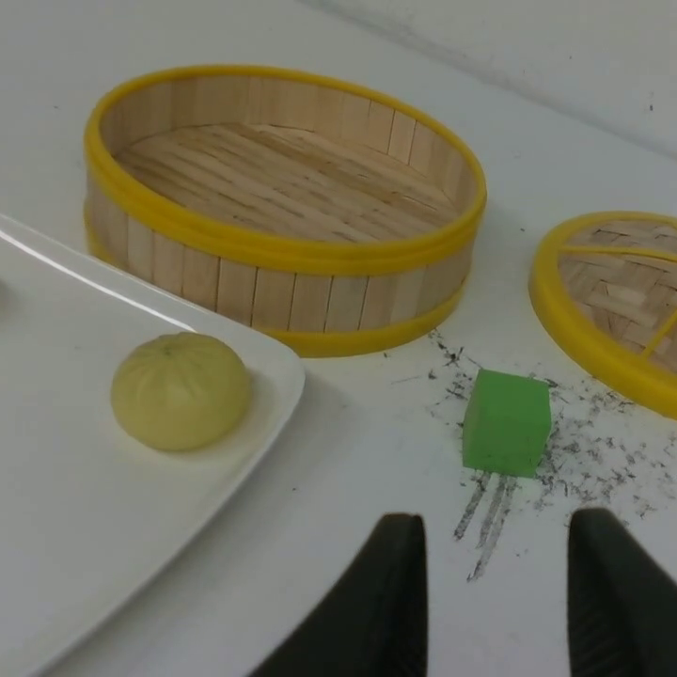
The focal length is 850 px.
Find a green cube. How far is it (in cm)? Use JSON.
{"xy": [508, 421], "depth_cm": 38.9}
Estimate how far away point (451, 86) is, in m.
0.795
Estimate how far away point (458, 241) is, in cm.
45.9
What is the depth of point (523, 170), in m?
0.685
